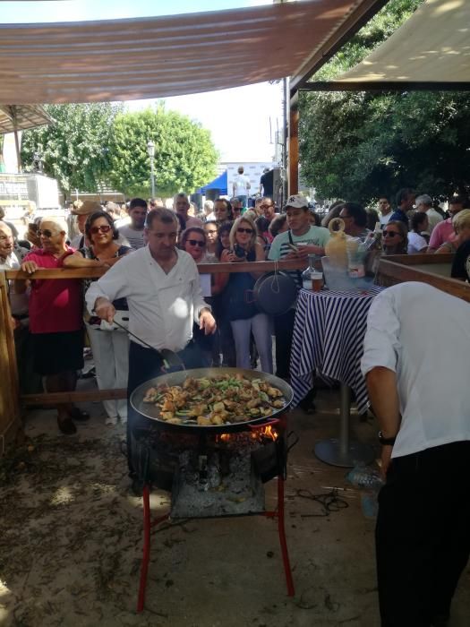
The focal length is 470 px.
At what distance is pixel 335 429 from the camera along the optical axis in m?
4.39

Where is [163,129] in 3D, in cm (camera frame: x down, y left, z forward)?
(-1417, 552, 3659)

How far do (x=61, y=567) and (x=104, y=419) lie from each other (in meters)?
2.05

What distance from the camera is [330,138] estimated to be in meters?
13.8

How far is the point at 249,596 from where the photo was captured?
2.46 metres

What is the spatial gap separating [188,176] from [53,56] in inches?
1345

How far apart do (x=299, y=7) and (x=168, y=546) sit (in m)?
4.47

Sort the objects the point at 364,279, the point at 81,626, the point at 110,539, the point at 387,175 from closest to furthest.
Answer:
the point at 81,626, the point at 110,539, the point at 364,279, the point at 387,175

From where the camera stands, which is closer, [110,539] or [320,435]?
[110,539]

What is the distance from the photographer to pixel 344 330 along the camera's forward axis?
133 inches

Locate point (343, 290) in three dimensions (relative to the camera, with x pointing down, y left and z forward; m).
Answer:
(-0.17, -0.83, 3.63)

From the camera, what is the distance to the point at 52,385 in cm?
450

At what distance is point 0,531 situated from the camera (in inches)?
120

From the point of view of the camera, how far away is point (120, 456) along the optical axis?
13.1 ft

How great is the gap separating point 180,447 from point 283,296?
2.16 m

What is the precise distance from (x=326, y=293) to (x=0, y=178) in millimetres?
18982

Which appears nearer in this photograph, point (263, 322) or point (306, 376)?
point (306, 376)

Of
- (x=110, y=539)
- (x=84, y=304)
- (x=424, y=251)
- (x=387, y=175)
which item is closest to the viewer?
(x=110, y=539)

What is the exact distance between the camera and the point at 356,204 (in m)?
4.88

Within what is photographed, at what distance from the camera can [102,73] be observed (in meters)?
5.70

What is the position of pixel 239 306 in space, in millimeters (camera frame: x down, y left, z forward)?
(-64, -43, 4555)

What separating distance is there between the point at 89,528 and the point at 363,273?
8.58ft

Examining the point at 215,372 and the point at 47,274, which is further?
the point at 47,274
